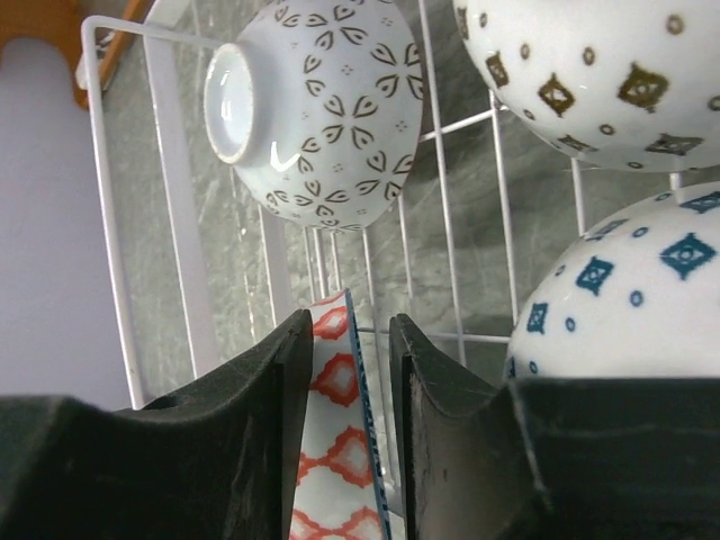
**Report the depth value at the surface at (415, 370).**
~91 millimetres

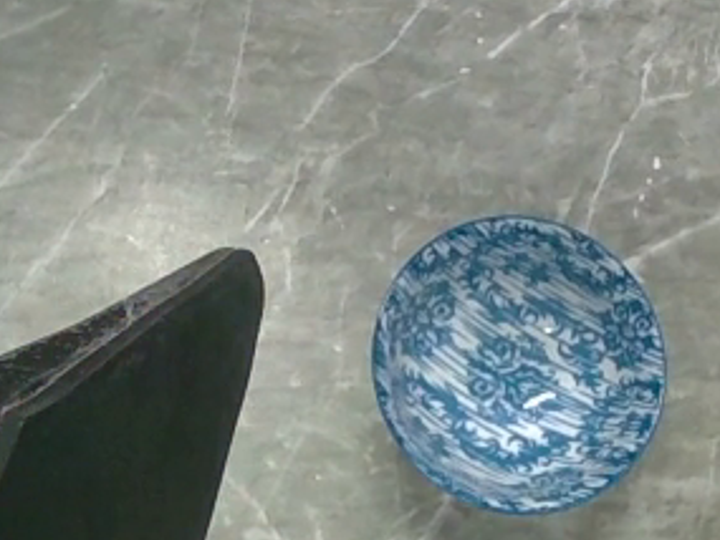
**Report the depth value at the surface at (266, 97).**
~481 millimetres

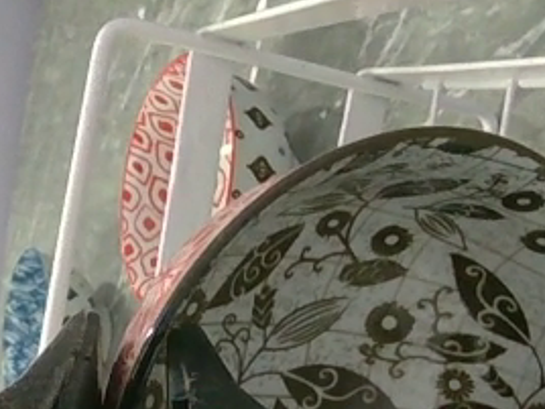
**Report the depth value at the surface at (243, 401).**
~99 millimetres

